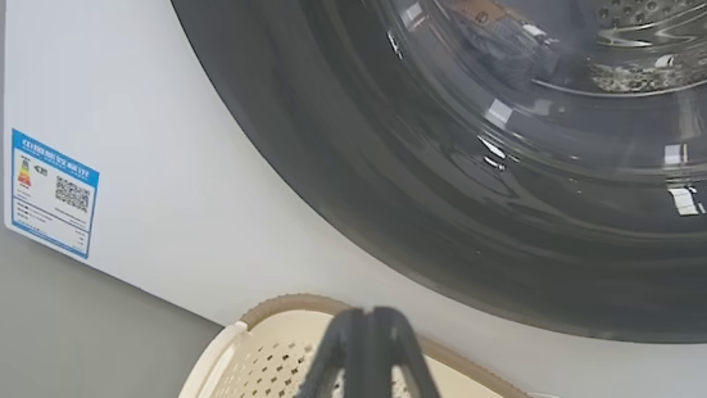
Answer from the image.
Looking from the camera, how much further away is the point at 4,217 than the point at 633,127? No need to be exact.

8 inches

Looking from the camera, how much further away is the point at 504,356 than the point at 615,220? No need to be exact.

5 inches

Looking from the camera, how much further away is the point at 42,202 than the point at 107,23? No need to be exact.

5 inches

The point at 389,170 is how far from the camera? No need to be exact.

14 inches

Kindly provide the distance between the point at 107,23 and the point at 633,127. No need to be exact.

12 inches

